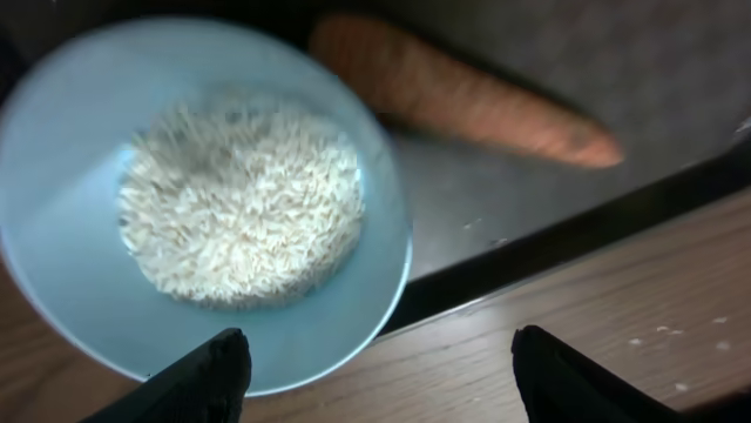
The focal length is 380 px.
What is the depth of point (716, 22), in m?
0.15
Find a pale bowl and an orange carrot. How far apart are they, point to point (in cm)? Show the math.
Pale bowl: at (68, 223), depth: about 12.6 cm
Orange carrot: at (471, 100), depth: about 14.2 cm
Difference in the image plane: about 14.5 cm
Depth difference = 14.2 - 12.6 = 1.6 cm
Straight-line distance = sqrt(difference in the image plane^2 + depth difference^2) = sqrt(14.5^2 + 1.6^2) = 14.6 cm
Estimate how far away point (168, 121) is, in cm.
13.3
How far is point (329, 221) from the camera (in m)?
0.15
